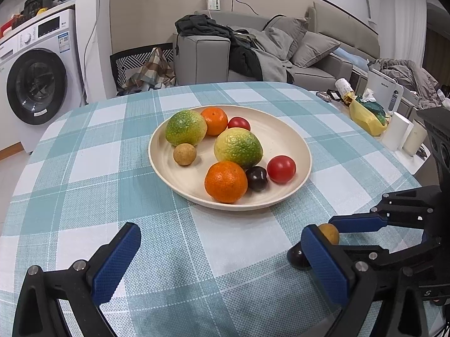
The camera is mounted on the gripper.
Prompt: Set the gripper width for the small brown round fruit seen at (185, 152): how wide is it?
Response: 0.03 metres

